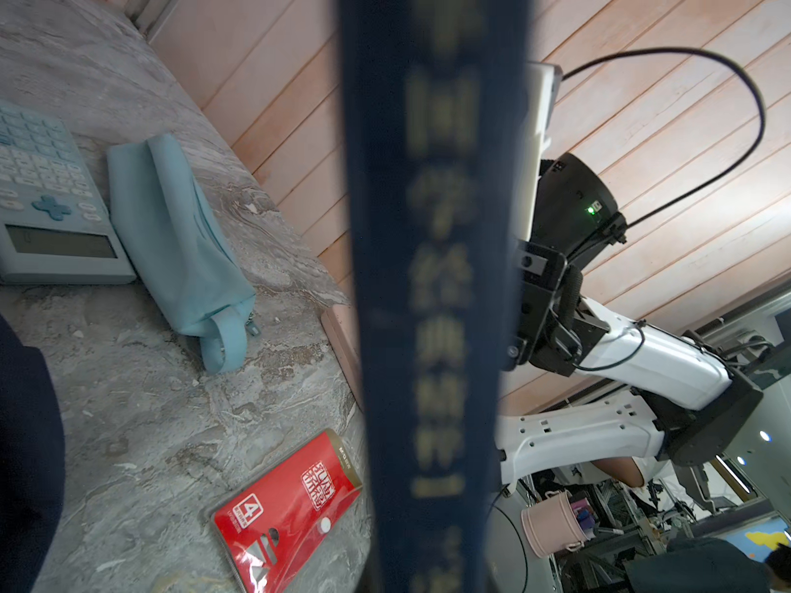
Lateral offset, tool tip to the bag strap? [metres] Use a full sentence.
I need to move sideways to line up with the bag strap, and the move is 0.178 meters left.
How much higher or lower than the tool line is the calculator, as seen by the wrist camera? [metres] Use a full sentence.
In the gripper frame, the vertical correction needed to align with the calculator is 0.035 meters up.
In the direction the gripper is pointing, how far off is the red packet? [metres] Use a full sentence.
The red packet lies ahead of the gripper tips, along the gripper axis, by 0.117 meters.
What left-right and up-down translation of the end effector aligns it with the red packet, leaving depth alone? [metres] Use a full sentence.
In its own frame, the gripper should go toward the red packet by 0.128 meters left and 0.200 meters down.
